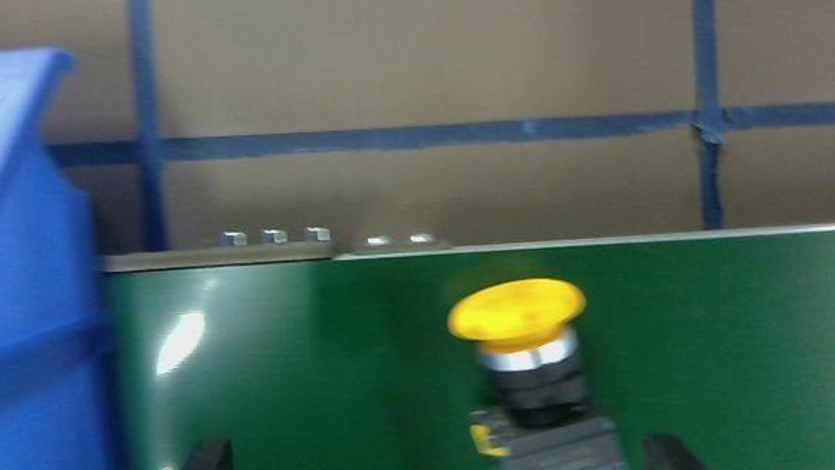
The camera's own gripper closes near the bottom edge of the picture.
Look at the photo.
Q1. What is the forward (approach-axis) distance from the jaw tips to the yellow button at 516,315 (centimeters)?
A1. Approx. 6.0 cm.

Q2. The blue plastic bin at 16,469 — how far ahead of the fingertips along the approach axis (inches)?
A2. Approx. 1.4 in.

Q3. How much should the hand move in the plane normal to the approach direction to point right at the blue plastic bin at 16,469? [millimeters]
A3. Left 121 mm, down 23 mm.

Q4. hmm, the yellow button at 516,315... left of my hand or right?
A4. Right.

